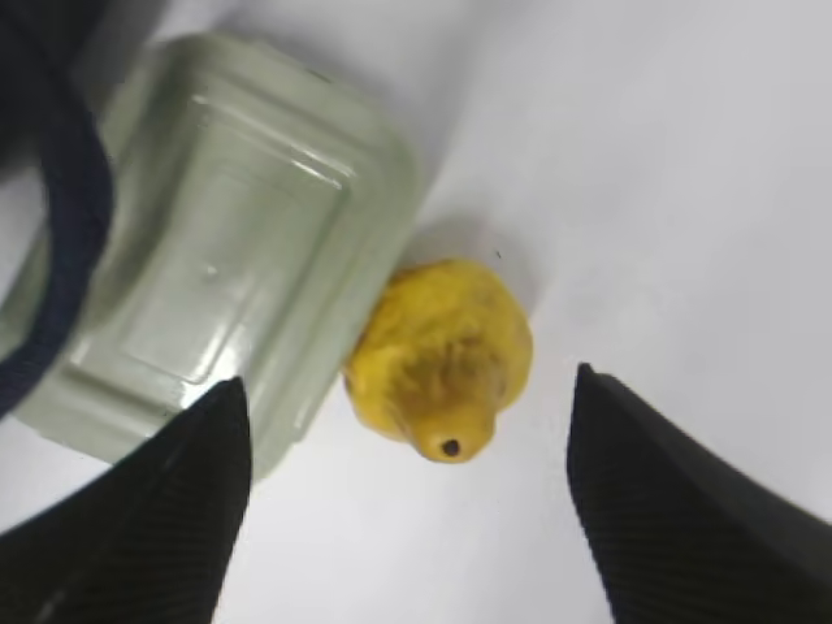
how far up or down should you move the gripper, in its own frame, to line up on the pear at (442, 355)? It's 1.3 inches down in the gripper's frame.
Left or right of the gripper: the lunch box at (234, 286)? That's left.
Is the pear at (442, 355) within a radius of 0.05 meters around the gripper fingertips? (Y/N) N.
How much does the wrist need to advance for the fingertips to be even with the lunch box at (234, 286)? Roughly 3.5 inches ahead of the tips.
